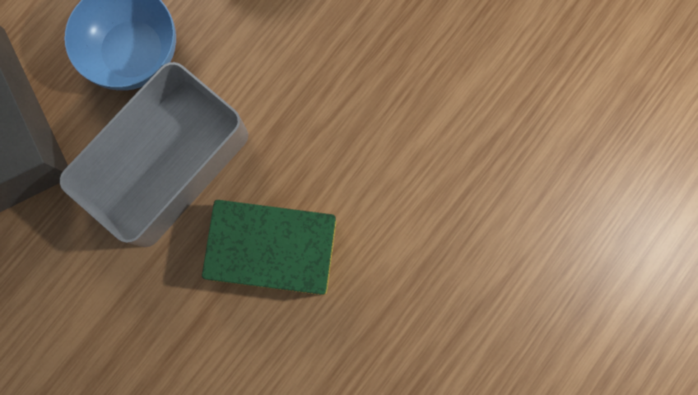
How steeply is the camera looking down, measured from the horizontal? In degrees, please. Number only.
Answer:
81
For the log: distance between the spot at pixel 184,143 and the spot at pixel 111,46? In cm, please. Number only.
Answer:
12.0
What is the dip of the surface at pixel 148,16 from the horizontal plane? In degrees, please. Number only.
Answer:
37
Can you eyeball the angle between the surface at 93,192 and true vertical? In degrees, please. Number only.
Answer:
90
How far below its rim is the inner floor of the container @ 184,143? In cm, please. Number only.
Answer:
4.8
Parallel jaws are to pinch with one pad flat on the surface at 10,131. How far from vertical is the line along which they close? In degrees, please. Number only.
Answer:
0
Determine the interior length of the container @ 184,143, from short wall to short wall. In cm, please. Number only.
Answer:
14.4
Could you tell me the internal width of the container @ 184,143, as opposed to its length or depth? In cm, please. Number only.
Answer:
8.5
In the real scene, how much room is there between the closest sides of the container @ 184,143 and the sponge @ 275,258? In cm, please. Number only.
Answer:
2.3
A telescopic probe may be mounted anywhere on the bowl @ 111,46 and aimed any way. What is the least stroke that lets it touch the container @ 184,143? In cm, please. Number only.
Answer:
0.6
